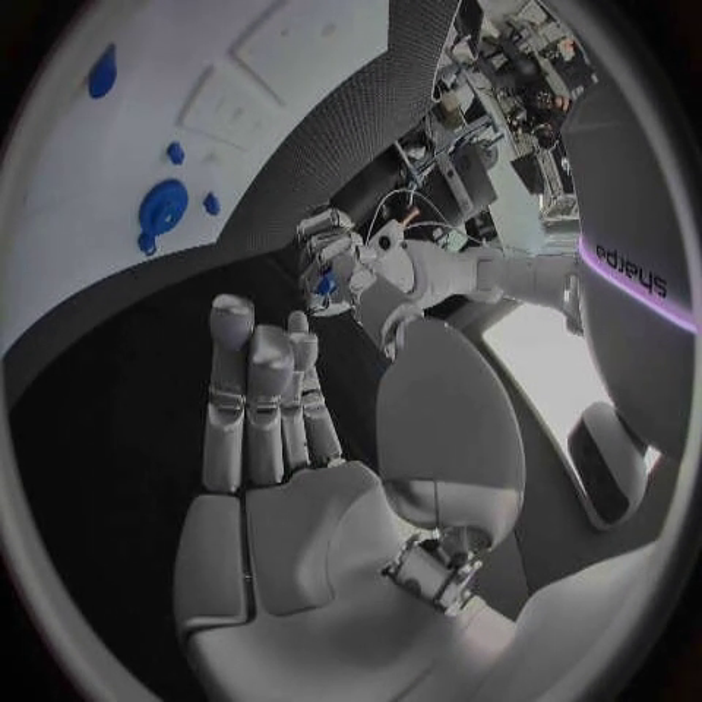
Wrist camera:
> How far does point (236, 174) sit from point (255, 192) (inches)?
3.2in
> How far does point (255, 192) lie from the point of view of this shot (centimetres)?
28.3cm
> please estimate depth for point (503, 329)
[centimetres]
183.3cm
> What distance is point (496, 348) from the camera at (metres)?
1.764m
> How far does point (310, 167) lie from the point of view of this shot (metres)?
0.348m
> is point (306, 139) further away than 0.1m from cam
yep
